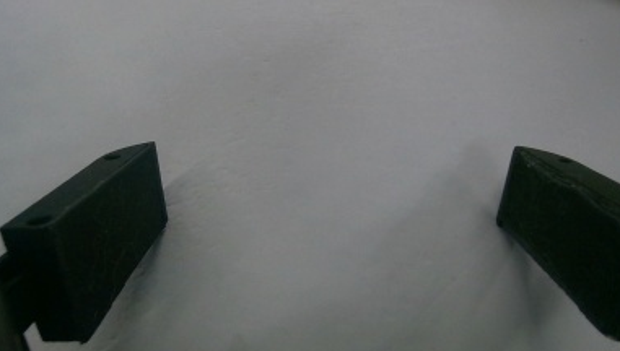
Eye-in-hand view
How far away does the surface at (132, 337) sit from the point where this was shot? Answer in cm. Return JSON. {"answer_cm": 8.6}
how much farther is the surface at (573, 60) compared to the surface at (228, 294)
Answer in cm. Return JSON. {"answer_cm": 3.5}
Judging by depth only, is the surface at (2, 39) nearer to the viewer than the surface at (238, 267)? Return JSON. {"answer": false}
If I'm looking through this camera, how far away is the surface at (438, 207)? Answer in cm. Return JSON. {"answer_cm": 10.2}
Tell me the distance from the viewpoint to the surface at (472, 163). Answer in cm. Return JSON. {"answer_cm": 10.8}
